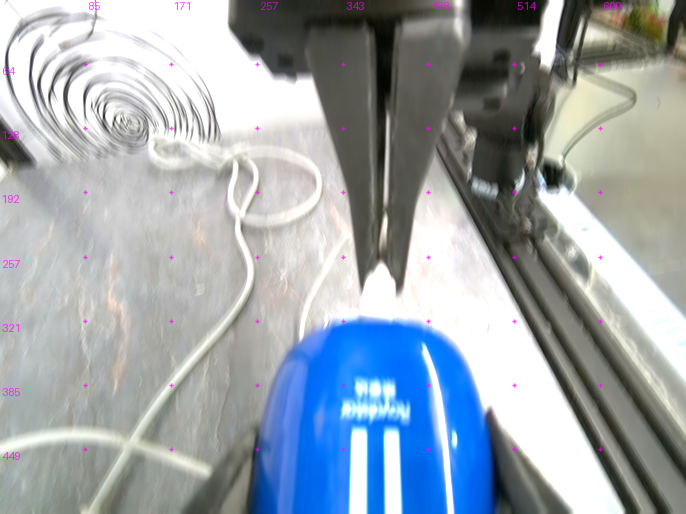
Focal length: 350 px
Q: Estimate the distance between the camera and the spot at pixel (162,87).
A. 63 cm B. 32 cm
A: A
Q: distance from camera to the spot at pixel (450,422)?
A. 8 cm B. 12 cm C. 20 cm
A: A
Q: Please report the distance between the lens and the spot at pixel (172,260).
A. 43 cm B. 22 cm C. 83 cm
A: A
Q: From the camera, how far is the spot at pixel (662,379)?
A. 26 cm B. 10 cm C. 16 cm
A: A
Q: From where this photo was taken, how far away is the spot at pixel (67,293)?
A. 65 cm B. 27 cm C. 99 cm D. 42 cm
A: D
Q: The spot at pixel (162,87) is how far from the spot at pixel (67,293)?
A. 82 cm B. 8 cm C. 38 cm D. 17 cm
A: C
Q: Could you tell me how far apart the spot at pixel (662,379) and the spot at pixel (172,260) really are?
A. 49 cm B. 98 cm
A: A
